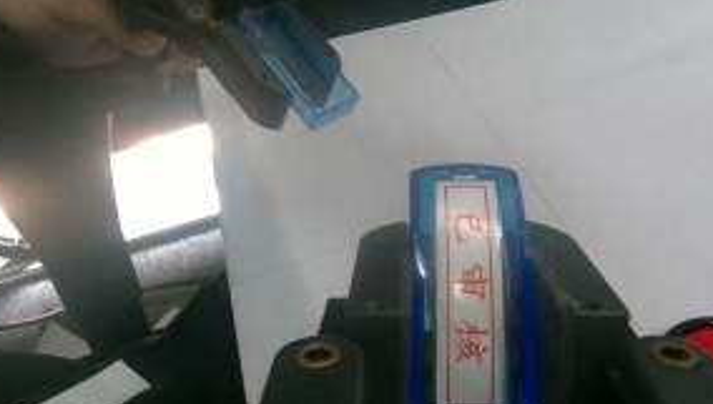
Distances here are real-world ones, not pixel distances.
Operator: How much is the distance from point 561,99 to point 390,287? A rough figure will do.
Robot: 37 cm.
Operator: How far is the blue stamp at pixel 468,302 from me, looking through this camera? A rough figure will do.
Robot: 9 cm.
Operator: Work out how far point 445,272 is from the camera's viewpoint. A rough figure will do.
Robot: 9 cm.
Operator: I need to know: is point 390,287 nearer the camera than point 561,99 is?
Robot: Yes.
Operator: Estimate the true distance between the blue stamp at pixel 468,302 and point 345,164. A rough figure will do.
Robot: 31 cm.
Operator: Guess how far point 345,164 is from the lens. A rough figure will do.
Robot: 39 cm.
Operator: How far is point 315,74 from me, looking through this camera? A rough figure will do.
Robot: 22 cm.
